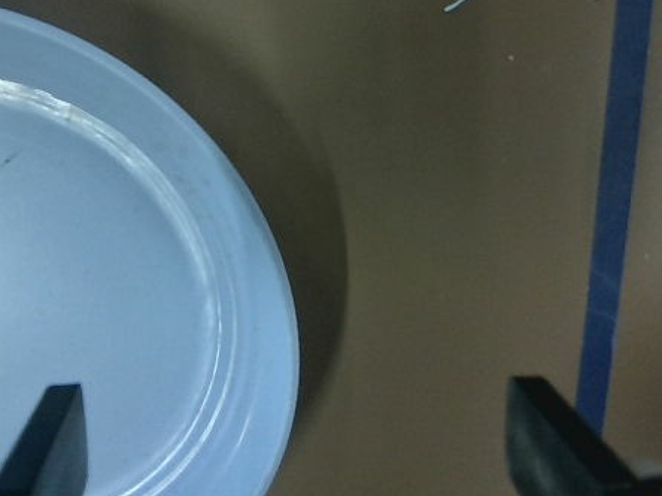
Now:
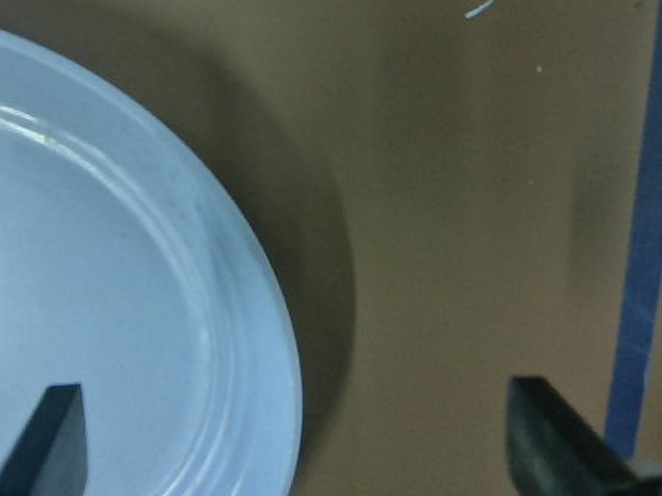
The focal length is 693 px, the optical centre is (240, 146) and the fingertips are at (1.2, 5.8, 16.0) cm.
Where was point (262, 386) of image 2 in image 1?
[262, 348]
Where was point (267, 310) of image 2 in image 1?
[268, 277]
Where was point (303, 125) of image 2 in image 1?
[300, 108]
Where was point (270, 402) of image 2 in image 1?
[270, 363]
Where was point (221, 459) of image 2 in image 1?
[224, 418]
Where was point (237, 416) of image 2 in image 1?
[239, 377]
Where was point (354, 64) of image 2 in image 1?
[345, 53]
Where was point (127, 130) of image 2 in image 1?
[142, 110]
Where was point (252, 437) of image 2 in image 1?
[253, 396]
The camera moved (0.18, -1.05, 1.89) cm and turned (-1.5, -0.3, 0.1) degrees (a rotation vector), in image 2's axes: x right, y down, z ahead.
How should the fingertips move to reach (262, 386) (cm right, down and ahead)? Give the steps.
Match in image 1: (262, 348)
Lens distortion: small
Corrected for the turn = (262, 348) rotated by (1.5, 0.3, -0.1) degrees = (266, 328)
Parallax in y = 328 − 386 = -58 px
Pixels from centre = 328 − 146 = 182 px
Depth = (focal length × move down − pixels from centre × move ahead) / parallax = (693 × (-1.05) − 182 × 1.89) / (-58) = (-727.65 − 343.98) / (-58) = -1071.63 / (-58) = 18.5 cm
Right of the camera = (x − centre x) × depth / focal length = (262 − 240) × 18.5 / 693 = 0.6 cm
Down from the camera = (y − centre y) × depth / focal length = (386 − 146) × 18.5 / 693 = 6.4 cm
From the fingertips = (right, down, depth) − fingertips = (0.6, 6.4, 18.5) − (1.2, 5.8, 16.0) = (-0.6, 0.6, 2.5) cm
Between the fingers? no
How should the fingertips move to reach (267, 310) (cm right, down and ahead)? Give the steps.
Match in image 1: (268, 277)
Lens distortion: small
Corrected for the turn = (268, 277) rotated by (1.5, 0.3, -0.1) degrees = (272, 258)
Parallax in y = 258 − 310 = -52 px
Pixels from centre = 258 − 146 = 112 px
Depth = (focal length × move down − pixels from centre × move ahead) / parallax = (693 × (-1.05) − 112 × 1.89) / (-52) = (-727.65 − 211.68) / (-52) = -939.33 / (-52) = 18.1 cm
Right of the camera = (x − centre x) × depth / focal length = (267 − 240) × 18.1 / 693 = 0.7 cm
Down from the camera = (y − centre y) × depth / focal length = (310 − 146) × 18.1 / 693 = 4.3 cm
From the fingertips = (right, down, depth) − fingertips = (0.7, 4.3, 18.1) − (1.2, 5.8, 16.0) = (-0.5, -1.5, 2.1) cm
Between the fingers? no
